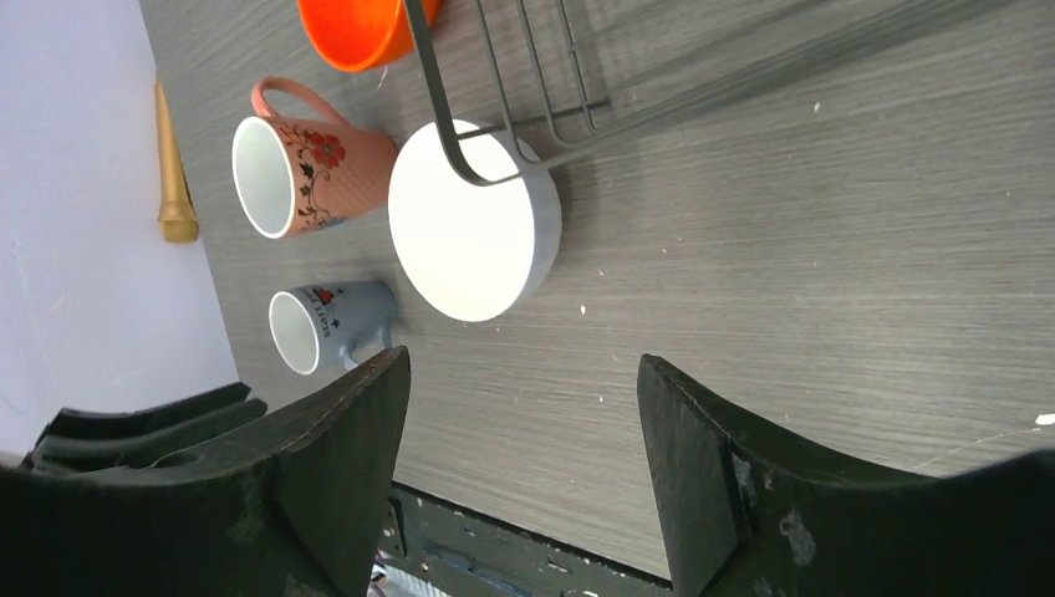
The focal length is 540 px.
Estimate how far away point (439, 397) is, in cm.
47.1
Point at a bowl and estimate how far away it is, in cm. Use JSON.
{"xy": [357, 30], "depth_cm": 36.8}
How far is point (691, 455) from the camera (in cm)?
9.8
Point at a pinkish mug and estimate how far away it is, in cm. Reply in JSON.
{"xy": [309, 164], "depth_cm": 34.8}
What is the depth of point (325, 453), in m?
0.088
